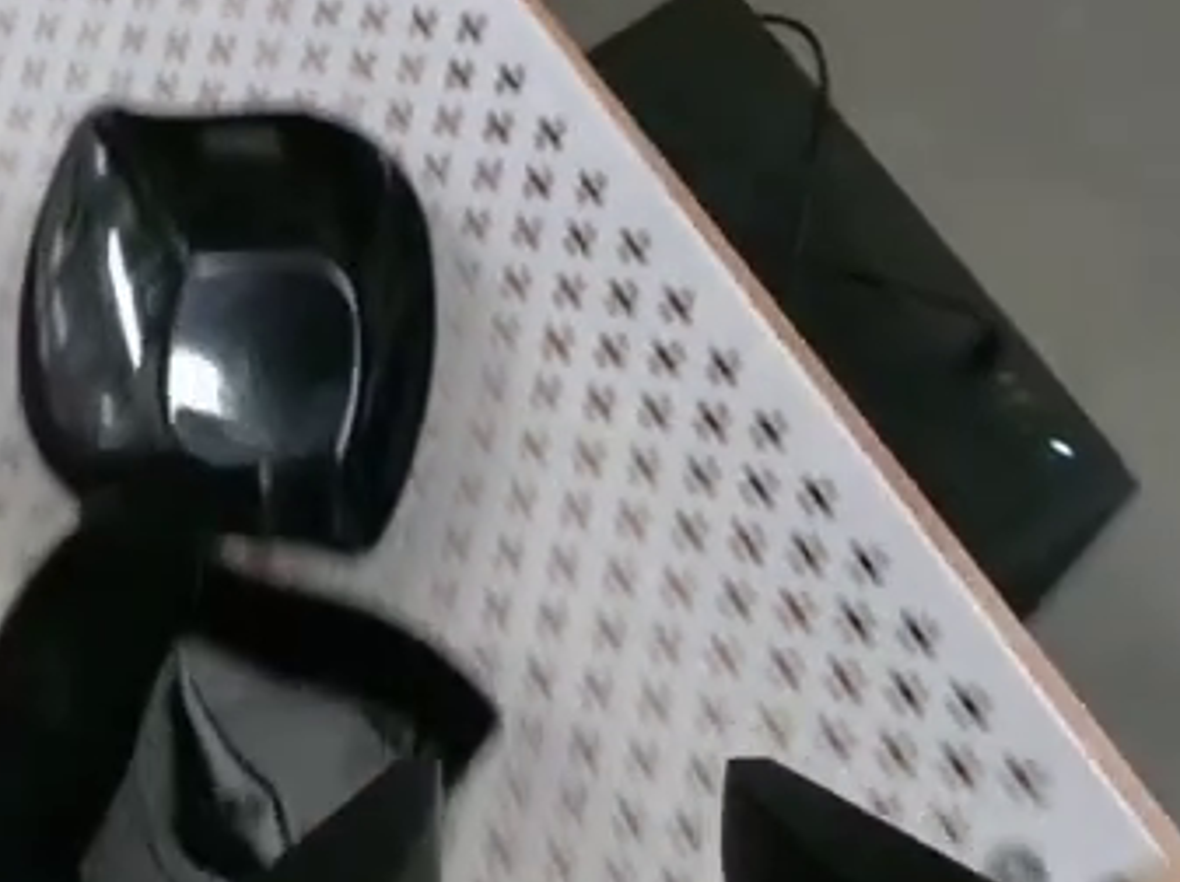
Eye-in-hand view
- The rounded wavy-edged black dish located at (232, 295) — how wide is it in reality?
- 7.9 cm
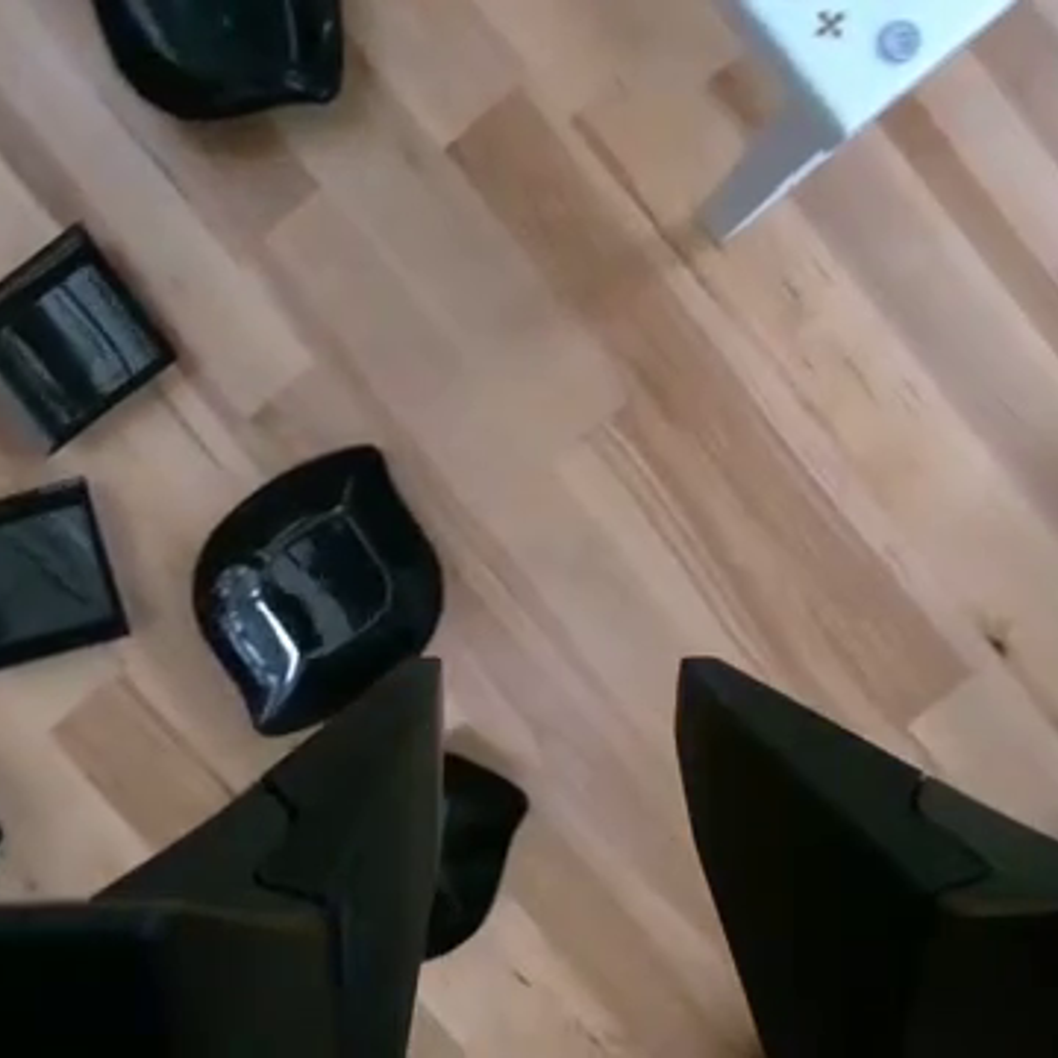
- The small square plate located at (57, 327) — how wide is it in reality?
- 6.0 cm
